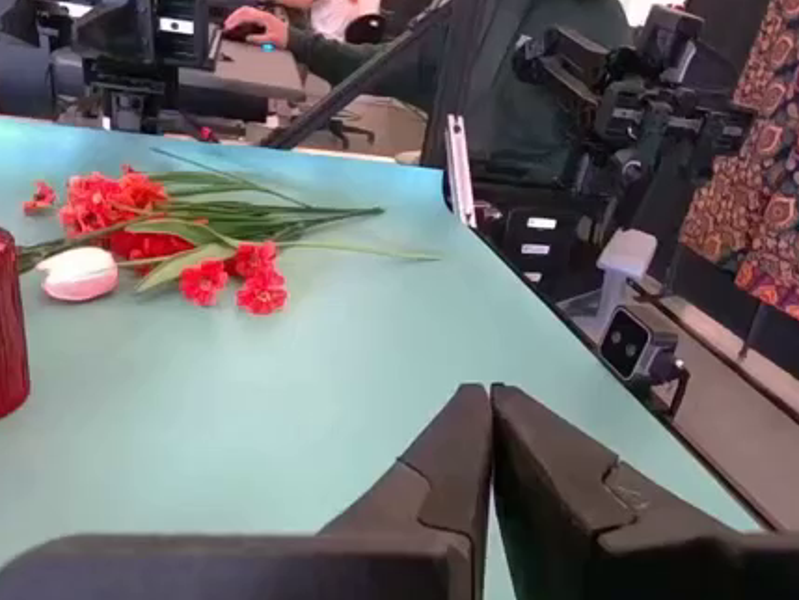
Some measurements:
(1) Suppose the leaf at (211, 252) was the goal and the gripper had been traveling to the right as the camera sees it. Has it stopped short or overshot?
Solution: overshot
(2) Would a person facing the camera need to reach to their right to get the leaf?
Solution: yes
